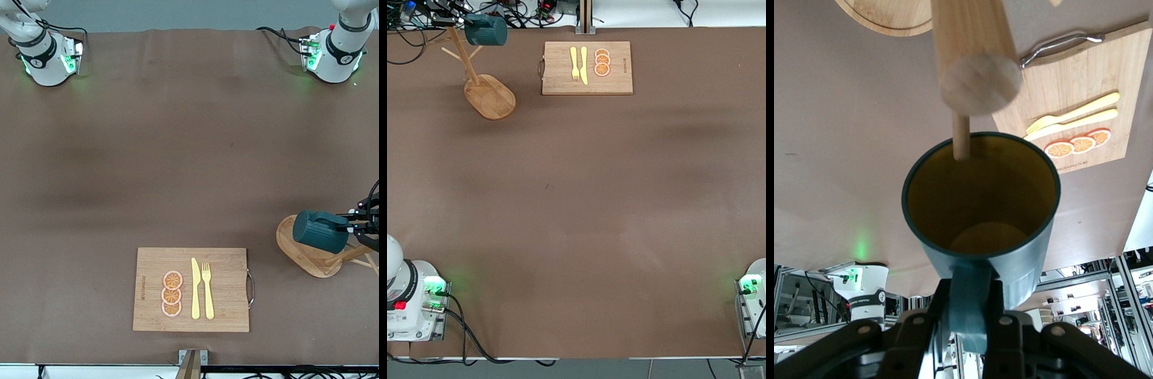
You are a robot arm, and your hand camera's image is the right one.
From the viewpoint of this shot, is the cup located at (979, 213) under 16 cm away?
no
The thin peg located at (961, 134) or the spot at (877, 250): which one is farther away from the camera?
the spot at (877, 250)
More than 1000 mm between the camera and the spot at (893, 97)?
no
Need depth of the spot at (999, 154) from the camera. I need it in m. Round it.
0.19 m
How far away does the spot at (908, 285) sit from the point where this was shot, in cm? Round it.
152 cm
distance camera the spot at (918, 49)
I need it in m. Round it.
0.40 m
